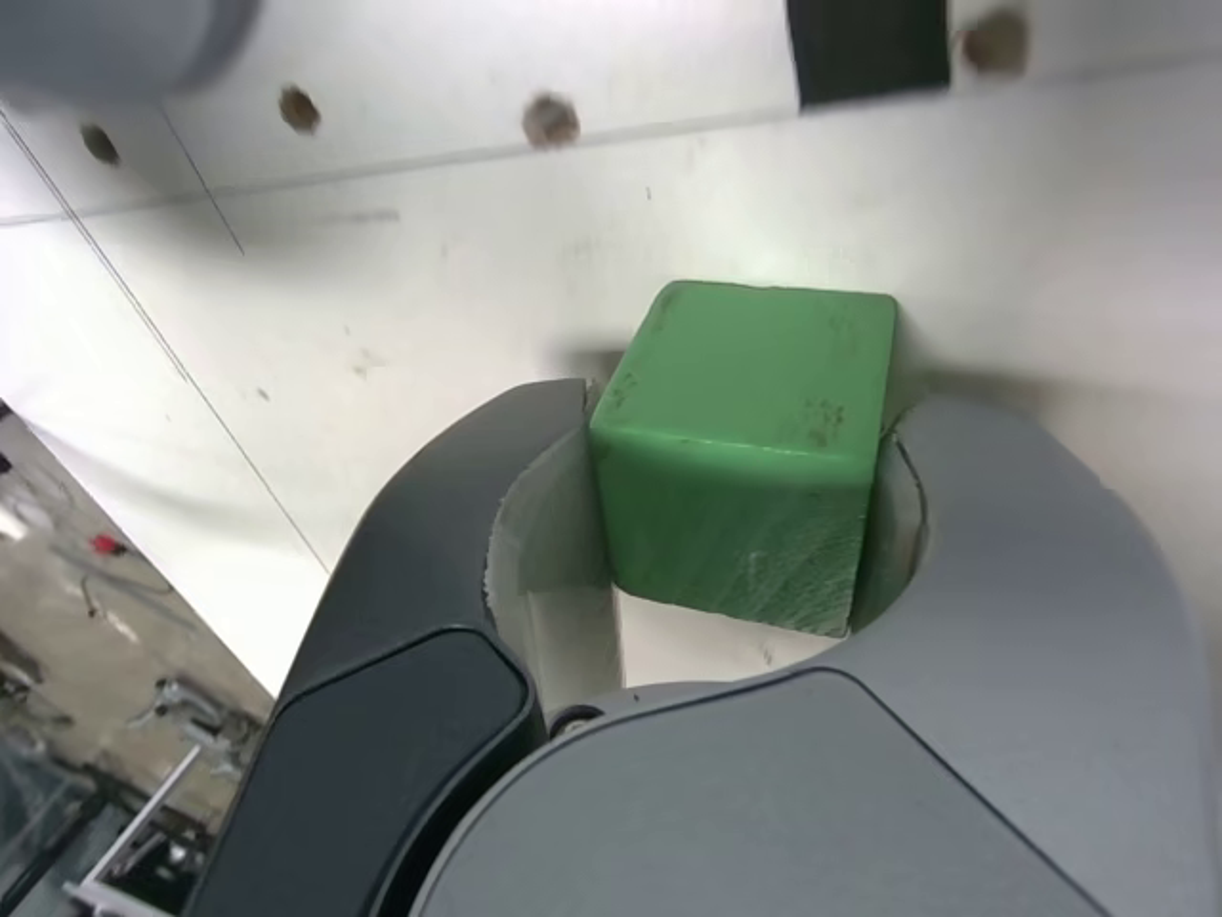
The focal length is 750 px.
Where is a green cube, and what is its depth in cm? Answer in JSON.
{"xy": [755, 438], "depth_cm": 10.0}
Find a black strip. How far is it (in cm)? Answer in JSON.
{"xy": [867, 48], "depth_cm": 10.0}
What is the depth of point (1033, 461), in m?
0.09
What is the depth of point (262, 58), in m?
0.13
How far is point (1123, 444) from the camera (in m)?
0.12
